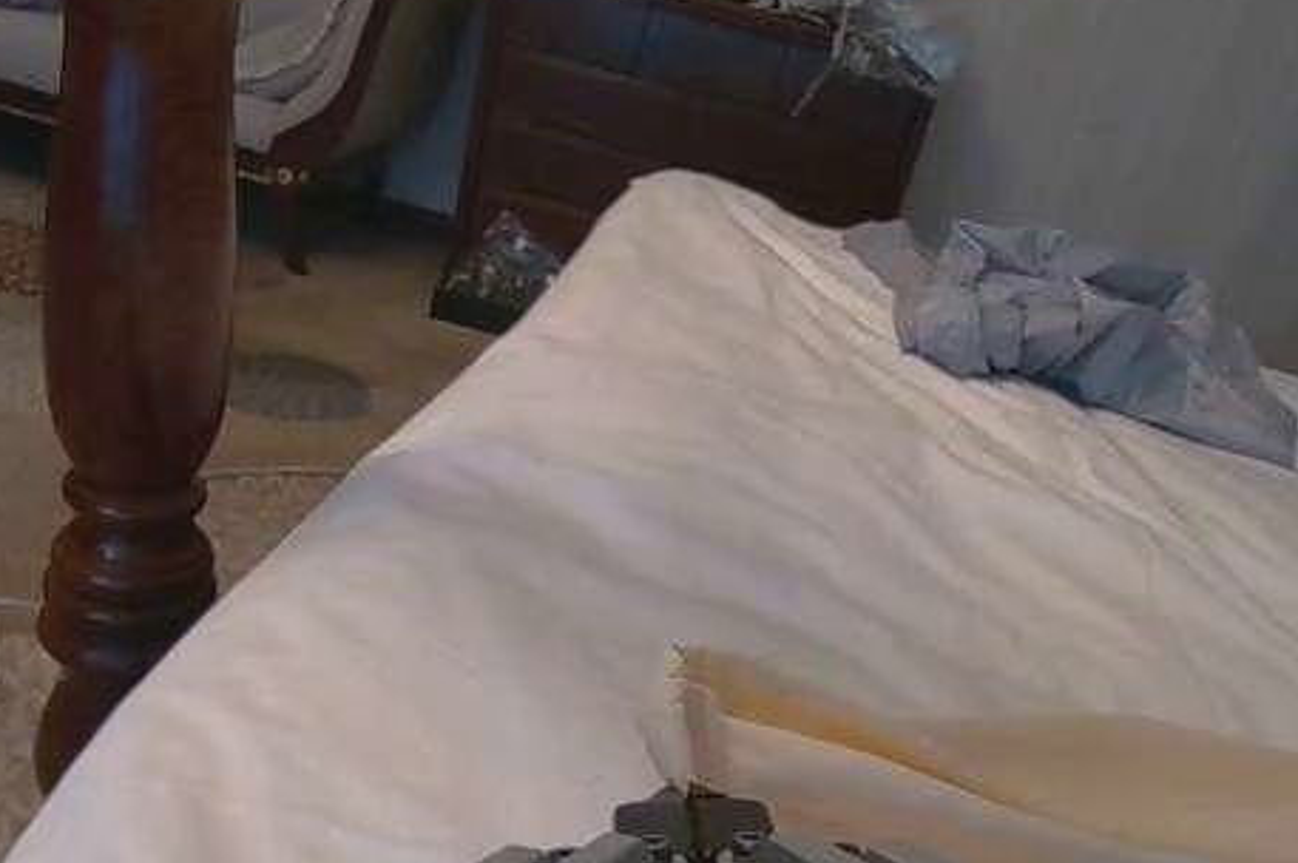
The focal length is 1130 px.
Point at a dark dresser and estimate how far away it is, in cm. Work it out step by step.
Pixel: (609, 86)
Endpoints: (477, 95), (912, 159)
Size in the image = √((912 − 477)² + (159 − 95)²) = 440 px
Physical size ≈ 114.1 cm
Depth = focal length × physical size ÷ size in the image = 1130 × 114.1 ÷ 440 = 293.0 cm
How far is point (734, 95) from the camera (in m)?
2.85
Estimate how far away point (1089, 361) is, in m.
1.04
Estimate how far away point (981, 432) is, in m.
0.85
